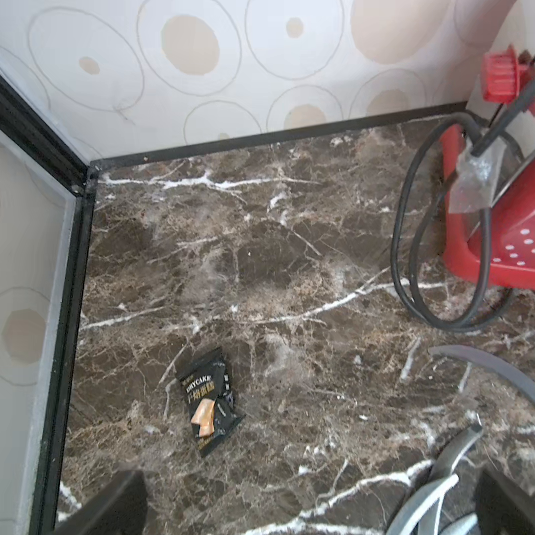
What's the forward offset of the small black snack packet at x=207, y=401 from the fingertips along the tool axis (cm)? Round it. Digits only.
17
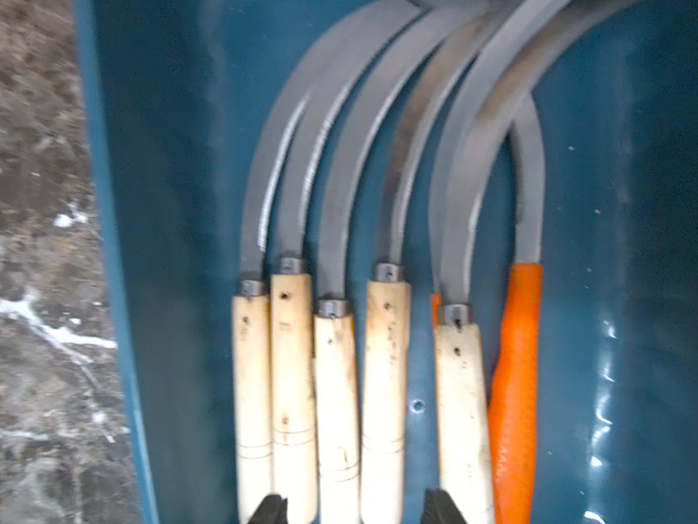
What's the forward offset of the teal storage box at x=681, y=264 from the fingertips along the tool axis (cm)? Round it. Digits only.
9
